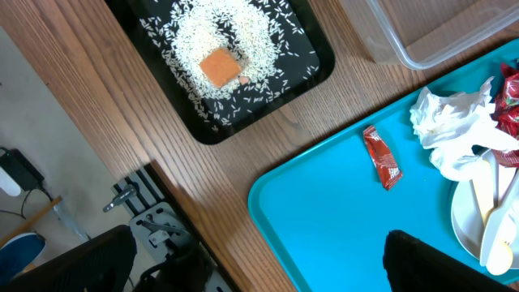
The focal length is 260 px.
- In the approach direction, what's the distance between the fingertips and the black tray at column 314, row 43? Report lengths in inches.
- ~10.6 inches.
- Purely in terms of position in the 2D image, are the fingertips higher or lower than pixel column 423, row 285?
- Higher.
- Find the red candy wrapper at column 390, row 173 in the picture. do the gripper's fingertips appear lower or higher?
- Lower.
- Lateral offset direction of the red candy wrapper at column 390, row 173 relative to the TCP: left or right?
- Right.
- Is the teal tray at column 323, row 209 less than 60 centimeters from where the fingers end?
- Yes.
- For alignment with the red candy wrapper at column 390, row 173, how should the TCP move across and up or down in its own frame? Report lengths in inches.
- Right by 6.5 inches, then down by 4.1 inches.
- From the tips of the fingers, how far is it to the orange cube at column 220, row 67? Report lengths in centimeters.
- ~24.9 centimeters.
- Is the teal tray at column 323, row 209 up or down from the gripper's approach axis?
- Down.
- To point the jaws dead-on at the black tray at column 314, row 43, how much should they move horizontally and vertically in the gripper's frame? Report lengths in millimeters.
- Right by 65 millimeters, then up by 45 millimeters.
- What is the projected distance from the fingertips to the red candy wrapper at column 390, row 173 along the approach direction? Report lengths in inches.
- ~8.4 inches.
